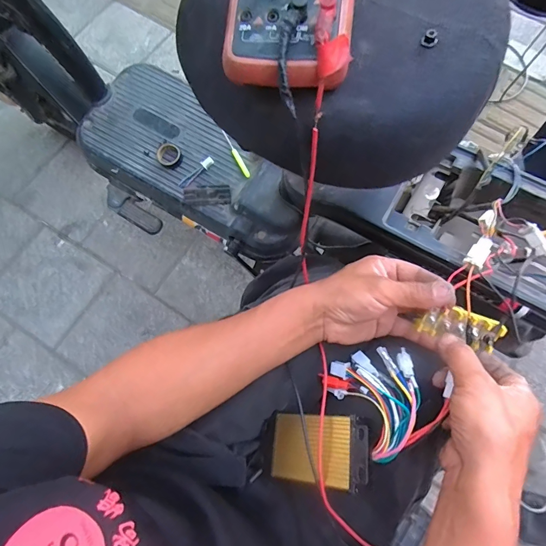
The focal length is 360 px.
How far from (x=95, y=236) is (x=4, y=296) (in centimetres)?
23.7

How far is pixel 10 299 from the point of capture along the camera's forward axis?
84.0 cm

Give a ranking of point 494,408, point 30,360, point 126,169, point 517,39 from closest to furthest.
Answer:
point 494,408 → point 126,169 → point 30,360 → point 517,39

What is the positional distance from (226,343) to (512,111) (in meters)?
1.289

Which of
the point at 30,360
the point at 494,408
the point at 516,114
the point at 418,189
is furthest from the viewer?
the point at 516,114

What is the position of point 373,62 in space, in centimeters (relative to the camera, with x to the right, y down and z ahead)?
(7.5, -15.7, 27.1)

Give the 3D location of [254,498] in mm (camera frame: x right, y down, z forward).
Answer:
(-20, 242, 389)

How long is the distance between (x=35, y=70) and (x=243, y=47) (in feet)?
2.071

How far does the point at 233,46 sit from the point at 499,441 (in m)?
0.350

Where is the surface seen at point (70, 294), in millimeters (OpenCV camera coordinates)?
(-482, 51, 863)

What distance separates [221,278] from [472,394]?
66.8cm

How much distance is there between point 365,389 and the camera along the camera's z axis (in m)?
0.392

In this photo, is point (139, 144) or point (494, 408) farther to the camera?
point (139, 144)

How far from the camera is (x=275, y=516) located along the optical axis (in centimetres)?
38.1

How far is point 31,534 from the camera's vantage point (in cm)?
18.6

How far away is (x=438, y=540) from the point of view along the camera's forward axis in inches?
11.18

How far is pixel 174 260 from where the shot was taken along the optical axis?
90.1 centimetres

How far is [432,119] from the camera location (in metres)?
0.264

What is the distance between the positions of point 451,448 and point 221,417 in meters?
0.224

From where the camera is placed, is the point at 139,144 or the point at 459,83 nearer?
the point at 459,83

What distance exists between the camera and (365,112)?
0.860 feet

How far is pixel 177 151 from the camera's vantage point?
0.645 meters
